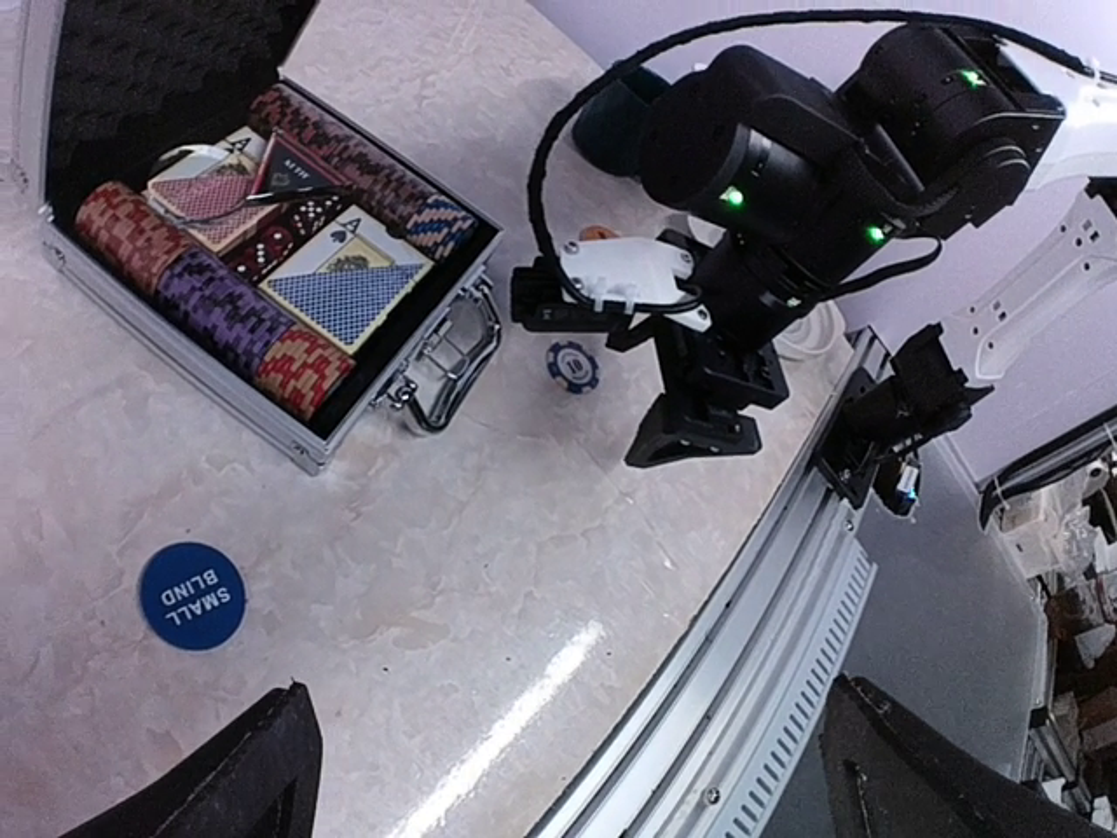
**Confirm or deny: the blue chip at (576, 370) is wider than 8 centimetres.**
nope

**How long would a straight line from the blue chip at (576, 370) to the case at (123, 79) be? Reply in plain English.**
About 33.0 centimetres.

